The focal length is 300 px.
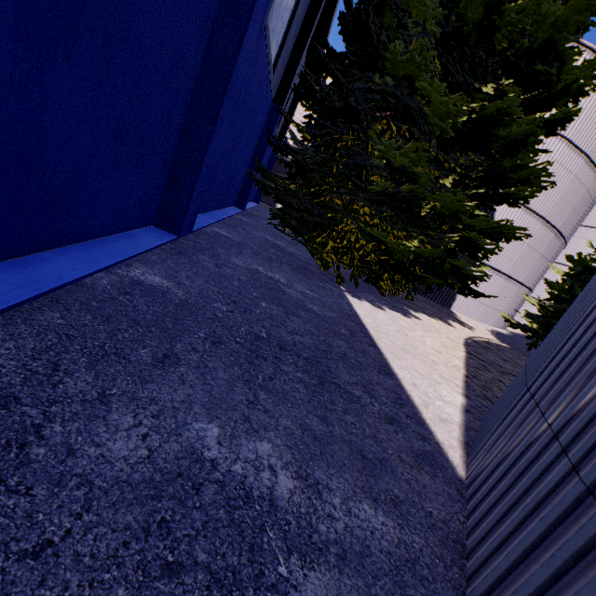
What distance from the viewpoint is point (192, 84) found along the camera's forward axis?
4840mm

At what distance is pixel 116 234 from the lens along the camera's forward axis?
443 centimetres

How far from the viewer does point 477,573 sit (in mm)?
1770

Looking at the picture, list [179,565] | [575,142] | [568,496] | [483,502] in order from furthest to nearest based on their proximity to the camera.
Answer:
[575,142] > [483,502] > [568,496] > [179,565]

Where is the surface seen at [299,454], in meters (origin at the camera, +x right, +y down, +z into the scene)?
(0.01, 1.13, 2.15)

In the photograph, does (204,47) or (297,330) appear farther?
(204,47)

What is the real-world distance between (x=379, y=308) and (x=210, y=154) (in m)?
5.43

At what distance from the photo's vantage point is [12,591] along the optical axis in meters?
1.03

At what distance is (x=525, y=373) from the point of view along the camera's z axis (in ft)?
10.8

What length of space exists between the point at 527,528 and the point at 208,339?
269cm

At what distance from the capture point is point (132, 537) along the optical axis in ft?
4.29

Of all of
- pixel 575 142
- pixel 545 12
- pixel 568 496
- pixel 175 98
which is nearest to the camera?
pixel 568 496

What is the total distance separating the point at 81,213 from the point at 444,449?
15.5ft

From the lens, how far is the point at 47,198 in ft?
9.23

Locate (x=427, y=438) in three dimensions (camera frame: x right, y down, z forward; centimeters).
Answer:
(136, 147, 312)

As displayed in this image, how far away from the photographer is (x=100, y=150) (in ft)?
10.8

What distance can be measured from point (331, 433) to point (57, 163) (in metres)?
3.47

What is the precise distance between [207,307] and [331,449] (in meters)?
2.17

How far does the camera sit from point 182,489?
1.58 m

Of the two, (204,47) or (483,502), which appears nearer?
(483,502)

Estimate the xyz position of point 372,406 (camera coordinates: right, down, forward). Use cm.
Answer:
(80, 117, 321)

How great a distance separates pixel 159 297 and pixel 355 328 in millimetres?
3419
